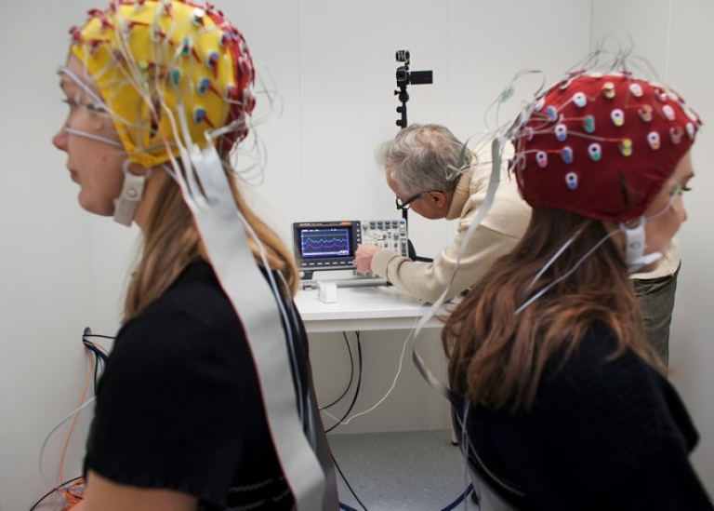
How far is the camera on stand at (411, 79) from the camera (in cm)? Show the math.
Endpoints: (406, 49), (404, 128)
Actual span ≈ 33.4 cm
Span in the image = √((406 - 404)² + (128 - 49)²) = 79 px
Focal length ≈ 460 px
Depth = focal length · actual span / span in the image = 460 · 33.4 / 79 = 194.5 cm
